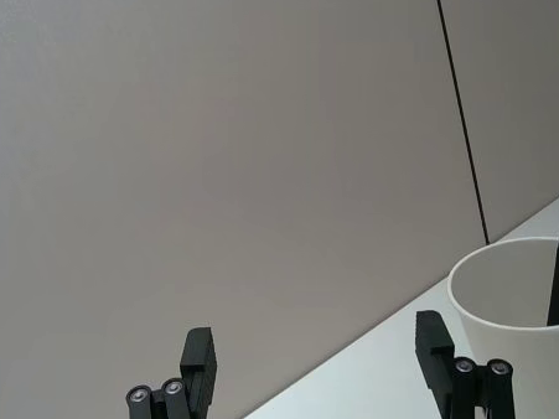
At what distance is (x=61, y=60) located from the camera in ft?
0.953

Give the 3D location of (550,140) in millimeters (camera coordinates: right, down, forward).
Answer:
(309, -78, 538)

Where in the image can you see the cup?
(536, 381)

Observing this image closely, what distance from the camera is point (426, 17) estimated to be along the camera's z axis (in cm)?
42.0

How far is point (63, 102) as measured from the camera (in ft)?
0.970

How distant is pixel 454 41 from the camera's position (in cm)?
44.1

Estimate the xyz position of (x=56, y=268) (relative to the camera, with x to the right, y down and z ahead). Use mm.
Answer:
(-139, 36, 312)

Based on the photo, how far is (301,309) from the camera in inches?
16.15

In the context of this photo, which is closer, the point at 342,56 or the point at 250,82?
the point at 250,82

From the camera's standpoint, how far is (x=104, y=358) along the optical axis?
1.107ft

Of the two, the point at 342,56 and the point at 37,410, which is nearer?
the point at 37,410

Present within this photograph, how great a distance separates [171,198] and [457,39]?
11.97 inches

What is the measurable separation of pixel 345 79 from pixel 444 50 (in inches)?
4.59

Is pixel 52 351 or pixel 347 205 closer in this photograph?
pixel 52 351

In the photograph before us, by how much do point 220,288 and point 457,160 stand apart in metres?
0.262

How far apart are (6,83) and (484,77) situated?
1.346 feet

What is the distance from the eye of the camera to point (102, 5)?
295 mm

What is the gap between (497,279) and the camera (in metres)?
0.303
